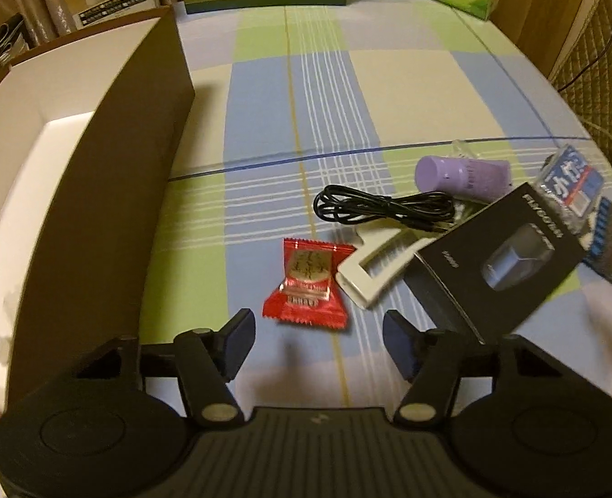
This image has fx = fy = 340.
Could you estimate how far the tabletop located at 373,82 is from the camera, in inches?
13
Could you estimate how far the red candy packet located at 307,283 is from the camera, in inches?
8
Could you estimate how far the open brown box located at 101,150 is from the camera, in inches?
7
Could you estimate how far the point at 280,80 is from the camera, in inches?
14
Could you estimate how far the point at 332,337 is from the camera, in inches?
9
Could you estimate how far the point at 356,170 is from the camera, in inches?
11
